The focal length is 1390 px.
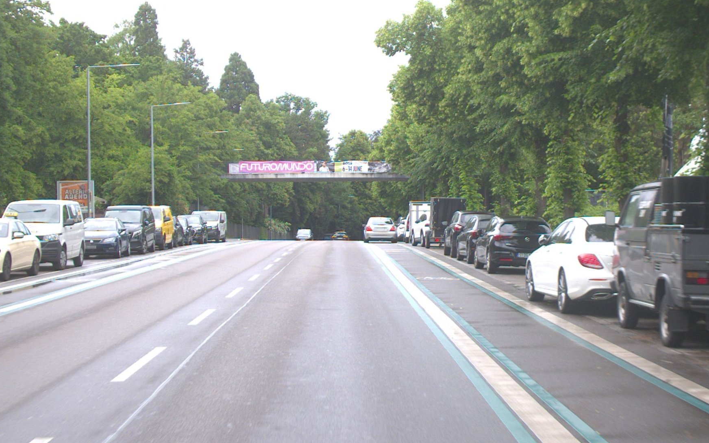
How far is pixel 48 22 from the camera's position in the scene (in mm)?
69370

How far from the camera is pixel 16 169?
63.1m

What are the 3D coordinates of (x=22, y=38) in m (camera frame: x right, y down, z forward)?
(-14.23, -7.80, 59.66)

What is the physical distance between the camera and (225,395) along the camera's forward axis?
431 inches

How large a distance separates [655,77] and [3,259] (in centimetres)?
1584

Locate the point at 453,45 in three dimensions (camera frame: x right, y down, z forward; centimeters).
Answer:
(410, -727, 5786)

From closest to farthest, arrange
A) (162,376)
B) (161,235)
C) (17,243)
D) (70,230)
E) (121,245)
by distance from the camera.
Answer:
(162,376) → (17,243) → (70,230) → (121,245) → (161,235)

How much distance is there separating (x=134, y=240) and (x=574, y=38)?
67.7ft

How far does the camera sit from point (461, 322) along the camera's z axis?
18.5 meters

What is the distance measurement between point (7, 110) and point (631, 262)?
1658 inches

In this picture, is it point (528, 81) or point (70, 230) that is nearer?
point (70, 230)

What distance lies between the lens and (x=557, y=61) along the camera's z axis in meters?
34.6

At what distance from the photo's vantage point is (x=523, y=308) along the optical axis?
21119mm

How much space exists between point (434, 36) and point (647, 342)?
140 ft

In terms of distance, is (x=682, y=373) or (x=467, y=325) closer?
(x=682, y=373)

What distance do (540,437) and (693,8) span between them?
1936 centimetres

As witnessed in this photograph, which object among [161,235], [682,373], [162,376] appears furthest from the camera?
[161,235]

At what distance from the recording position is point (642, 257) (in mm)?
17786

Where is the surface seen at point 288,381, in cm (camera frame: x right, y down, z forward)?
(-57, 137, 1204)

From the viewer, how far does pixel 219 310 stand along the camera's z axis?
66.7 feet

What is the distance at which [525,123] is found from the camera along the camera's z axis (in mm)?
49186

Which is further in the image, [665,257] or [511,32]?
[511,32]

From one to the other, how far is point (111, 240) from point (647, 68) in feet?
73.1
